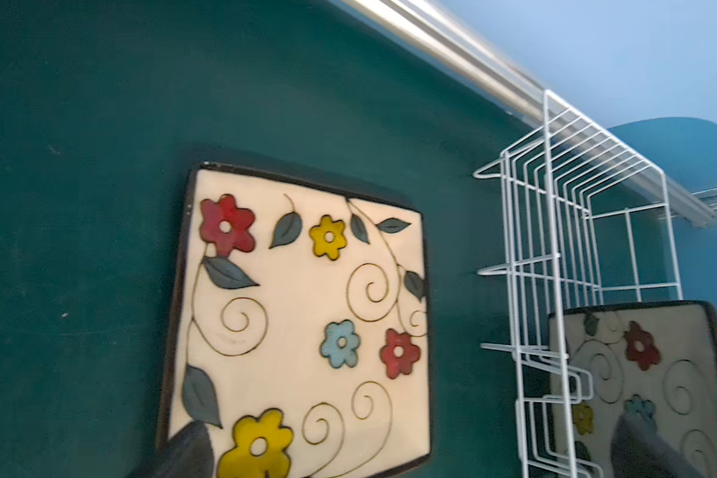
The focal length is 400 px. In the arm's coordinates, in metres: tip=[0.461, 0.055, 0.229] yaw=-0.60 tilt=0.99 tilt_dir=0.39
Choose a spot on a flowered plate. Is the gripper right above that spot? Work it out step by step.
Flowered plate: pixel (298, 310)
Spot straight below the gripper: (194, 383)
Gap right in the image: about 0.065 m
Gap up in the image: about 0.042 m
Image right, in the arm's axes = (cos(yaw), sin(yaw)) = (cos(-0.60), sin(-0.60)) = (0.825, -0.565)
Image up, in the arm's axes = (-sin(yaw), cos(yaw)) = (0.565, 0.825)
Move = gap right * image right + gap up * image up = 0.065 * (0.825, -0.565) + 0.042 * (0.565, 0.825) = (0.077, -0.002) m
Target = tip + move = (0.461, 0.055) + (0.077, -0.002) = (0.538, 0.053) m
Distance to move = sqrt(0.077^2 + (-0.002)^2) = 0.077 m
Lined up (within 0.02 m)? 0.077 >= 0.02, so no
